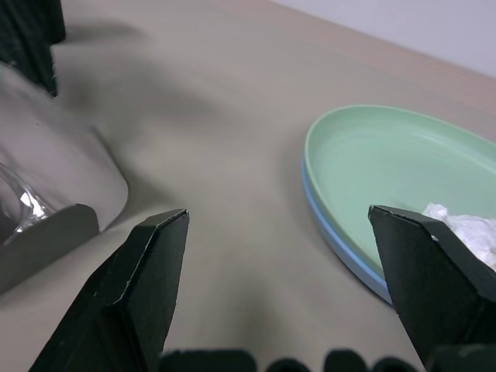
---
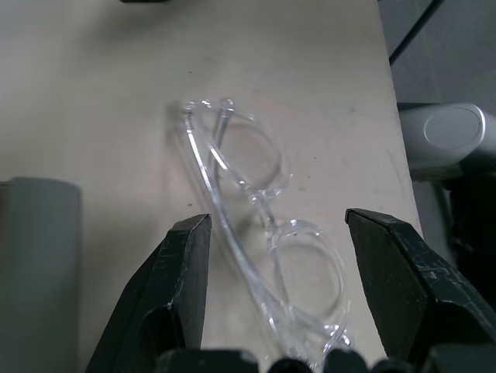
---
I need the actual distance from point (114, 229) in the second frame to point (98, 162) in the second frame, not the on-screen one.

33 mm

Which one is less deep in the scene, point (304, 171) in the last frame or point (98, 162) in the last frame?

point (98, 162) in the last frame

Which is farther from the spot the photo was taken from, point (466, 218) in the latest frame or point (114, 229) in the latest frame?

point (466, 218) in the latest frame

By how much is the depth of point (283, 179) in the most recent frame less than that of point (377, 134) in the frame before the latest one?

94 mm

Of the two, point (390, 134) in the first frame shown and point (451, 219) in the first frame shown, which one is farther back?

point (390, 134) in the first frame shown

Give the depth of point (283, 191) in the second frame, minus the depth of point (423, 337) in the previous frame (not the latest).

88 mm

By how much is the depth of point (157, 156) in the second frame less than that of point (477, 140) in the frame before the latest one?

99 mm

